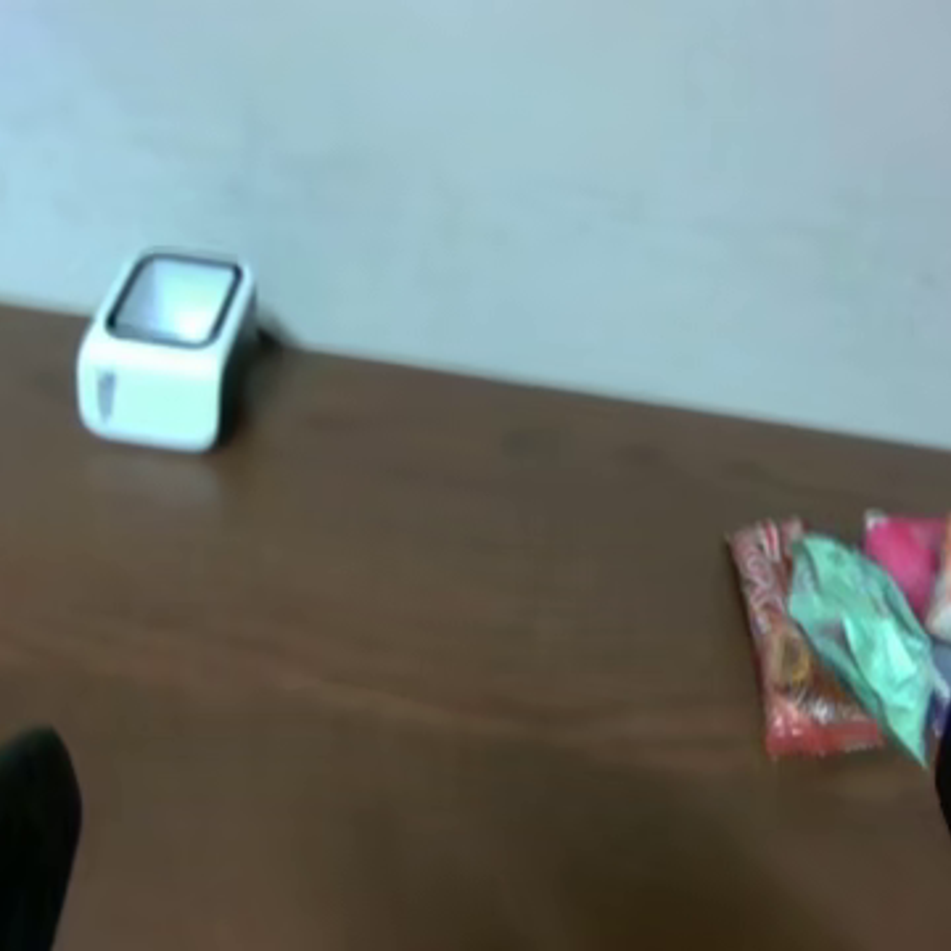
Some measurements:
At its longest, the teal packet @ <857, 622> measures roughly 11 centimetres.
